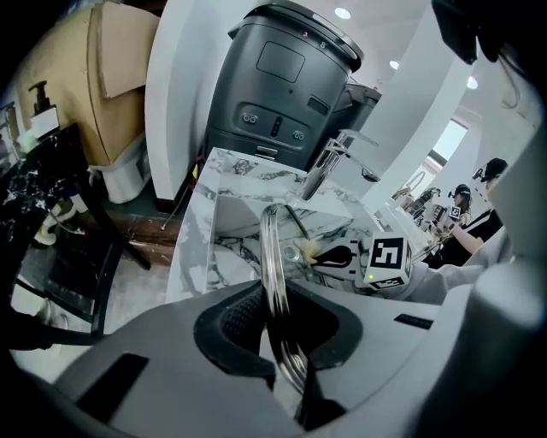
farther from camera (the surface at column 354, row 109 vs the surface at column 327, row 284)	surface at column 354, row 109
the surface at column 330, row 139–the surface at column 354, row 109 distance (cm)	79.9
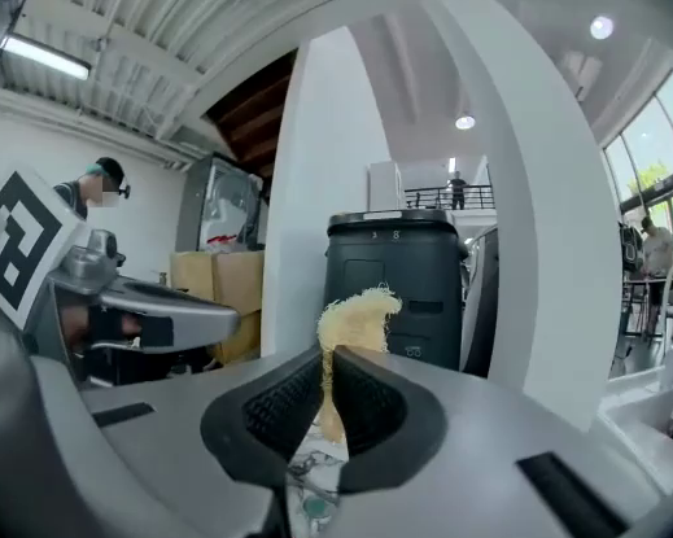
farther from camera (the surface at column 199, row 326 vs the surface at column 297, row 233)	surface at column 297, row 233
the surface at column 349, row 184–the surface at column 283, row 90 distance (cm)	125.9
